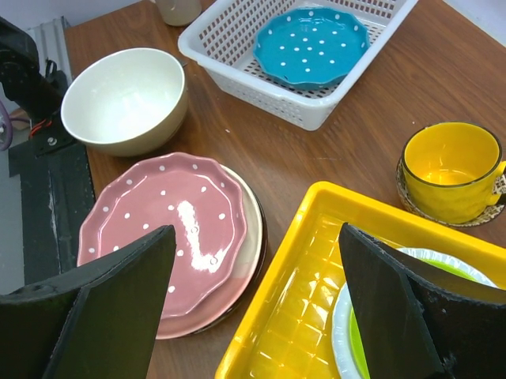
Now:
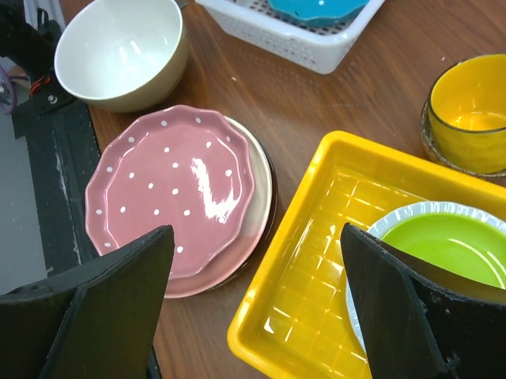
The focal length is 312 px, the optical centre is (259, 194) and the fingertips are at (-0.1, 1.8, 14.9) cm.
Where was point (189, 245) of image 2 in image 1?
[180, 286]
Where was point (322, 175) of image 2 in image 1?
[309, 222]
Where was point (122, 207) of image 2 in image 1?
[115, 246]
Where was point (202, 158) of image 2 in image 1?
[196, 201]
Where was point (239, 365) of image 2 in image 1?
out of view
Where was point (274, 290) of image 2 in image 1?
[261, 334]
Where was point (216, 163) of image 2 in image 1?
[210, 206]
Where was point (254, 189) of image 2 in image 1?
[246, 232]
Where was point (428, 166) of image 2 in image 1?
[404, 216]
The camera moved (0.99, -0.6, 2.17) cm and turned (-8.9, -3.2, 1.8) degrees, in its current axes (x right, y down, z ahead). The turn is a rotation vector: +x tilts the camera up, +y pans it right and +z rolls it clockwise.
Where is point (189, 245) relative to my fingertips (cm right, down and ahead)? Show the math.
In image 1: (180, 286)
Lens distortion: small
Corrected for the turn = (180, 286) rotated by (8.9, 3.2, -1.8) degrees = (203, 236)
Disparity in x = 203 - 189 = 14 px
Pixels from centre = 203 - 259 = -56 px
Depth = (focal length * move right - pixels from centre * move ahead) / disparity = (312 * 0.99 - (-56) * 2.17) / 14 = (308.88 - (-121.52)) / 14 = 430.4 / 14 = 30.7 cm
Right of the camera = (x - centre x) * depth / focal length = (189 - 259) * 30.7 / 312 = -6.9 cm
Down from the camera = (y - centre y) * depth / focal length = (245 - 194) * 30.7 / 312 = 5.0 cm
Offset = (right, down, depth) - fingertips = (-6.9, 5.0, 30.7) - (-0.1, 1.8, 14.9) = (-6.8, 3.2, 15.8) cm
Between the fingers? no
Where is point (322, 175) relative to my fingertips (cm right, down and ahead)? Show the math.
In image 1: (309, 222)
Lens distortion: small
Corrected for the turn = (309, 222) rotated by (8.9, 3.2, -1.8) degrees = (327, 172)
Disparity in x = 327 - 322 = 5 px, too small to triangulate
Depth by eye ~ 34.5 cm
Right of the camera = (x - centre x) * depth / focal length = (322 - 259) * 34.5 / 312 = 7.0 cm
Down from the camera = (y - centre y) * depth / focal length = (175 - 194) * 34.5 / 312 = -2.1 cm
Offset = (right, down, depth) - fingertips = (7.0, -2.1, 34.5) - (-0.1, 1.8, 14.9) = (7.1, -3.9, 19.6) cm
Between the fingers? no
